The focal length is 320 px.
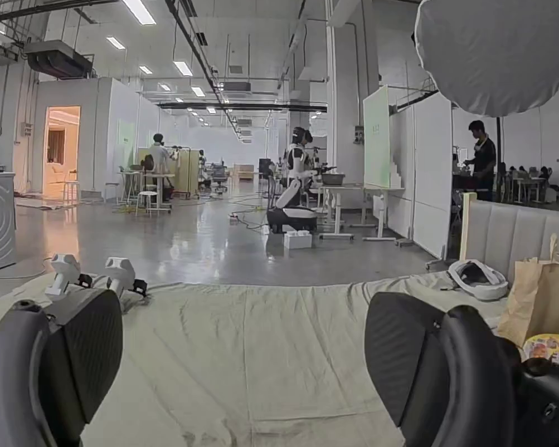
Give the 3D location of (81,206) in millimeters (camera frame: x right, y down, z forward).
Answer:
(-4119, -198, 5775)

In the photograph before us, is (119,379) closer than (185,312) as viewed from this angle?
Yes

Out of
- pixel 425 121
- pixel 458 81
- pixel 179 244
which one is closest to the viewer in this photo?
pixel 458 81

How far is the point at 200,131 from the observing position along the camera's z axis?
758.9 cm

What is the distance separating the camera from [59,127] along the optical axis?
6381 mm

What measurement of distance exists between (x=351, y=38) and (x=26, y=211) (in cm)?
760.3

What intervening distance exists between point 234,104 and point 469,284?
24.198 feet

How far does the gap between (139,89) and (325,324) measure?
814.7 cm

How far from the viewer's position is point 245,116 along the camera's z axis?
7.662 metres

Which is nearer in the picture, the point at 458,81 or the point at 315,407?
the point at 315,407

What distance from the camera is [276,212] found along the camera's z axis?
464.7cm

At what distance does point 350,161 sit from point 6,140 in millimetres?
7952

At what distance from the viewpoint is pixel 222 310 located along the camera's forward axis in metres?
1.098

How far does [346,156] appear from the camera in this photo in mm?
6271

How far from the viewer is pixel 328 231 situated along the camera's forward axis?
4.739 m

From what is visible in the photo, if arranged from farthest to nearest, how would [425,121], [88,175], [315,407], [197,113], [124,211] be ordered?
[197,113], [88,175], [124,211], [425,121], [315,407]

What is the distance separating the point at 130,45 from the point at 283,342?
8.635 meters

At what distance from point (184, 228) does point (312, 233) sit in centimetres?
197.0

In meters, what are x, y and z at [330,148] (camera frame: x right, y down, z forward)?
(1.094, -1.548, 6.471)

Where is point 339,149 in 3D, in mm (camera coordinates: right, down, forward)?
(1245, -1475, 6272)

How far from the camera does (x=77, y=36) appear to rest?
19.430 ft

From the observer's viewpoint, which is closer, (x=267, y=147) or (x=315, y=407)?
(x=315, y=407)

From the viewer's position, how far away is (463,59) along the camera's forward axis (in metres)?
1.204
